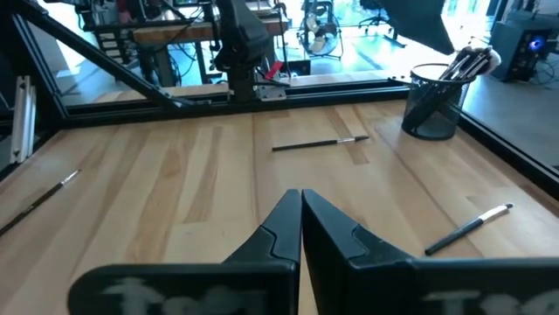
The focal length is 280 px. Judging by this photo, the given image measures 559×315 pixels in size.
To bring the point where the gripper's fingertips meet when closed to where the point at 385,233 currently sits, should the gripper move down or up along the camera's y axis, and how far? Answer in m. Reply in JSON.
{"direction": "down", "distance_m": 0.065}

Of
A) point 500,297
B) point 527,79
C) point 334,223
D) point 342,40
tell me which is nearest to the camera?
point 500,297

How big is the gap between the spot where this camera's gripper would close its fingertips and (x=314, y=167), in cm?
30.5

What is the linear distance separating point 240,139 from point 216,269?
45.9 cm

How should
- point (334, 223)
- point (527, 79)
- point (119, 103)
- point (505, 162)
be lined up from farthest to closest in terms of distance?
point (527, 79), point (119, 103), point (505, 162), point (334, 223)

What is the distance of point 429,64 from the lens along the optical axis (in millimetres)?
467

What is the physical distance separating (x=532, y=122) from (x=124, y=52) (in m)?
2.783

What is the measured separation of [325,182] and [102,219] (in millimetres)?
283

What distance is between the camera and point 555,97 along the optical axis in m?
2.391

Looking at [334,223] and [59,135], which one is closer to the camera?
[334,223]

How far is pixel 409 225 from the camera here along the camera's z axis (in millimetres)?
313

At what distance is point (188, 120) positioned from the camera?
56.2cm

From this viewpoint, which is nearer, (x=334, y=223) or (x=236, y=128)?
(x=334, y=223)

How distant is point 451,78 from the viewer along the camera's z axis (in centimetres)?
42.8

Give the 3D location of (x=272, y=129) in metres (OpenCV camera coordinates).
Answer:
(-0.008, -0.046, 0.512)

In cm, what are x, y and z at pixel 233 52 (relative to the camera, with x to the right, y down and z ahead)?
(-7.7, -17.9, 49.8)

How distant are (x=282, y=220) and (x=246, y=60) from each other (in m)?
0.467

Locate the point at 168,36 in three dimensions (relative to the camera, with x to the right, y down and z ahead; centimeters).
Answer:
(-56.5, -61.4, 146.4)

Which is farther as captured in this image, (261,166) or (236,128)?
(236,128)

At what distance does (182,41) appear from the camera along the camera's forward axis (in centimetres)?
149.1

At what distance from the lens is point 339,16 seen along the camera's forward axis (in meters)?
3.890

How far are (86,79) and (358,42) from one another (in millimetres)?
3436

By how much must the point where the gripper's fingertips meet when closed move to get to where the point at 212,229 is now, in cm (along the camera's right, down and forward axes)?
(-8.4, 6.5, 21.4)

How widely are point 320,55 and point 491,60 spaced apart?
320.1cm

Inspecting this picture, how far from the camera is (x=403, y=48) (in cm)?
355.4

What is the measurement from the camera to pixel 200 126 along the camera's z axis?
0.537 metres

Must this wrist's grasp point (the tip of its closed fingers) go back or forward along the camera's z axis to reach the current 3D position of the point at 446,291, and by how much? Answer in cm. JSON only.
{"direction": "back", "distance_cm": 7.4}
